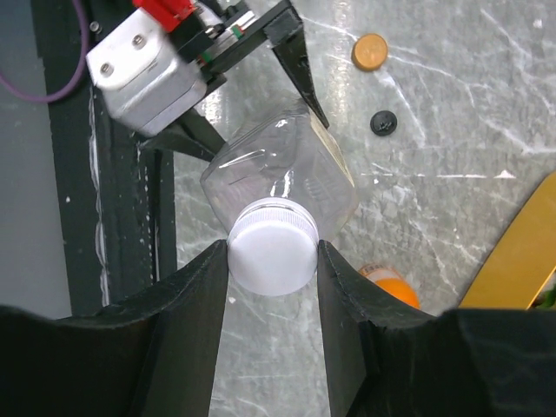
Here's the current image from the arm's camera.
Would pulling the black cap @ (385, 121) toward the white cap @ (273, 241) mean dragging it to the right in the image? no
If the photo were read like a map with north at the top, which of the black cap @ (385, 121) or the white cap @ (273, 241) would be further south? the white cap
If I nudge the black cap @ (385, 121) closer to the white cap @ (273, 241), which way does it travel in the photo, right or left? left
